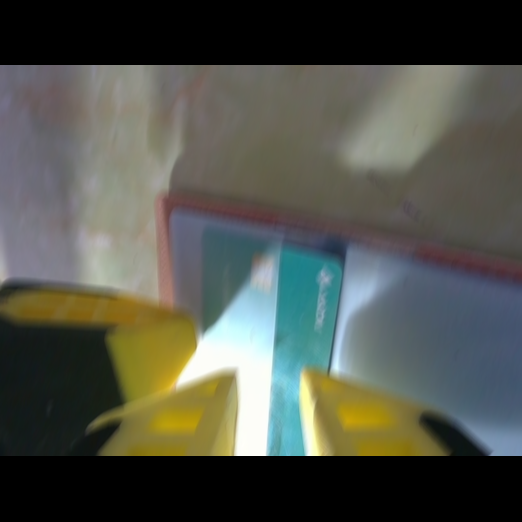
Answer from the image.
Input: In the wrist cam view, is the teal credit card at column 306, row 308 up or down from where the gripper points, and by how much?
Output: Up 0.016 meters
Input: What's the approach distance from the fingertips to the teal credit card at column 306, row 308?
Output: Roughly 0.015 meters
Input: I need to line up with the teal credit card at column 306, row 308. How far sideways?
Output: Right 0.012 meters
